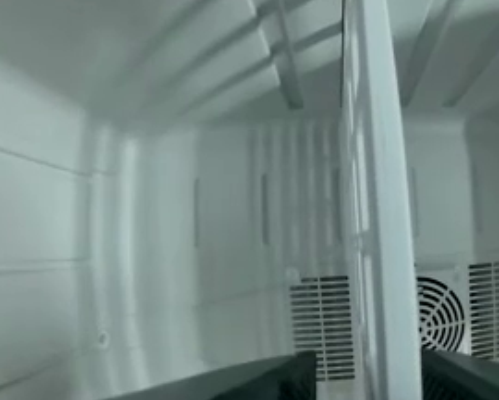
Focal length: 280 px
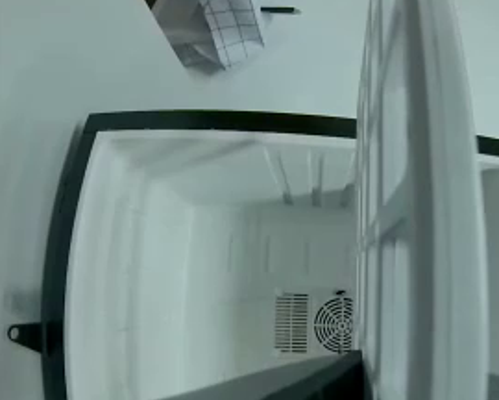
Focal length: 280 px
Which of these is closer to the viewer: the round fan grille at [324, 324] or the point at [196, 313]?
the round fan grille at [324, 324]
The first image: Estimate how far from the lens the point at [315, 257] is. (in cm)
21.1 cm
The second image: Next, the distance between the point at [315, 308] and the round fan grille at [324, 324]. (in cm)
2.8 cm
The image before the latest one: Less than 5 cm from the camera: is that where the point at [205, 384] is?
no
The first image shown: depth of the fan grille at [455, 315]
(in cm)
16.5 cm
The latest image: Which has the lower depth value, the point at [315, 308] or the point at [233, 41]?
the point at [315, 308]
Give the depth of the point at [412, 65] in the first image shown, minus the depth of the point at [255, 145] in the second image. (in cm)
-11.9 cm
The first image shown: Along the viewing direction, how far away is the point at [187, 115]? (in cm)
22.6 cm
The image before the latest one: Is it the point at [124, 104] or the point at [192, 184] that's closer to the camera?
the point at [124, 104]
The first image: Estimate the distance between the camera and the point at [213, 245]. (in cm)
23.8 cm
